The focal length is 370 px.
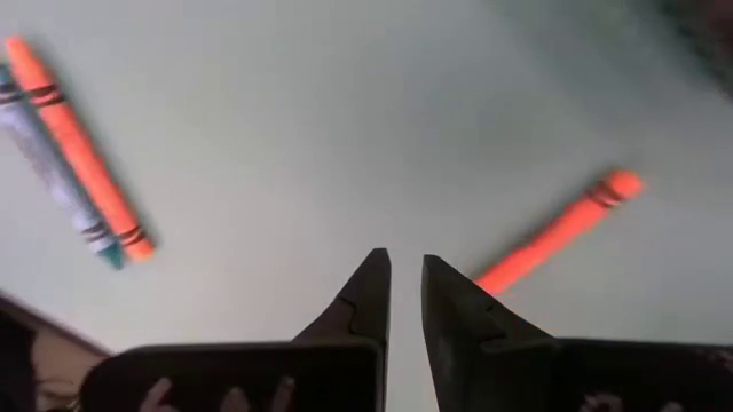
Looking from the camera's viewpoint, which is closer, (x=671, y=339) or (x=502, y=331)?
(x=502, y=331)

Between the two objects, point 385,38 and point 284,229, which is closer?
point 385,38

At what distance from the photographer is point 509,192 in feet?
0.447

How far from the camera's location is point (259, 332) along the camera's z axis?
203 millimetres

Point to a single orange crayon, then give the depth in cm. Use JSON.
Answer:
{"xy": [562, 232], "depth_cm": 13.7}

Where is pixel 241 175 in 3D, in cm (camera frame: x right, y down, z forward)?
(-5.5, -1.4, 15.6)

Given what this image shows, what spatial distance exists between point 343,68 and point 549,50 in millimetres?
65

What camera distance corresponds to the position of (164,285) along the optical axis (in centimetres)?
20.0

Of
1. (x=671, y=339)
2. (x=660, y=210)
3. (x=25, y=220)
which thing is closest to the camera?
(x=660, y=210)

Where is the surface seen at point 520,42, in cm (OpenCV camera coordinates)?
(4.5, -5.0, 11.2)

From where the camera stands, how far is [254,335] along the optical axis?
0.675 ft

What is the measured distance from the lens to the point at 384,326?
0.223ft

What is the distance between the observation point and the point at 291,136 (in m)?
0.142

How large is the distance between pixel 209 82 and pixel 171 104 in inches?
0.81

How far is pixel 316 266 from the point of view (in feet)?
0.565

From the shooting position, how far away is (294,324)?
0.638 feet

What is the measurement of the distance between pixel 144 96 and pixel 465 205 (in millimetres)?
133

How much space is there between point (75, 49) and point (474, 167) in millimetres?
159
